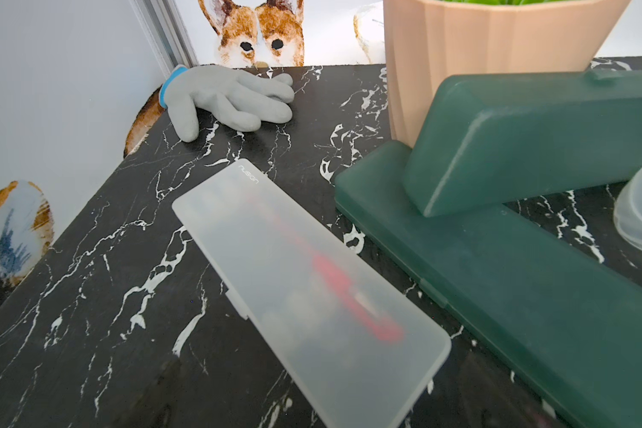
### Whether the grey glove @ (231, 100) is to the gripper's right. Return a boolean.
false

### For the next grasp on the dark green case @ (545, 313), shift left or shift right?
right

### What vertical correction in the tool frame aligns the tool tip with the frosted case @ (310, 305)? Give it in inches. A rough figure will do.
1 in down

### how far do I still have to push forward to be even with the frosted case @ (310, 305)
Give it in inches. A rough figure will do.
2 in

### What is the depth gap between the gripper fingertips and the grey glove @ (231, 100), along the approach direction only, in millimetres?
264 mm

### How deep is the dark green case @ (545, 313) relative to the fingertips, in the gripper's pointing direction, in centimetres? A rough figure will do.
4 cm

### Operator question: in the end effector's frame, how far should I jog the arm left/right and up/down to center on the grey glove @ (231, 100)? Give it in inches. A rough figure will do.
4 in left and 2 in up

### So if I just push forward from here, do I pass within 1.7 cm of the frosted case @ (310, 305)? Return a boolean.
false

